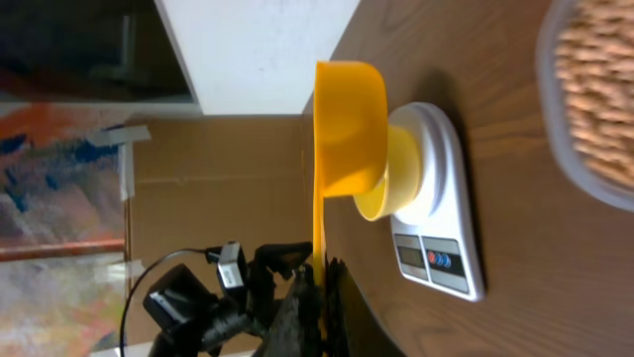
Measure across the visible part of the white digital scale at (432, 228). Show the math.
Actual size ≈ 21.5 cm
Edges: (412, 103), (443, 291)
Size in the image = √((443 - 412)² + (291 - 103)²) = 191 px
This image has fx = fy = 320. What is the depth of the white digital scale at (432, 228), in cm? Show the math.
Depth = focal length × actual size / size in the image = 320 × 21.5 / 191 = 36.0 cm
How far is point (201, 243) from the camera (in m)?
1.070
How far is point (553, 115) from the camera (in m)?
0.161
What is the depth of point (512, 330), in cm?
28.4
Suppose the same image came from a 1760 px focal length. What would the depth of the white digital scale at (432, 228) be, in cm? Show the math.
Depth = focal length × actual size / size in the image = 1760 × 21.5 / 191 = 198.1 cm
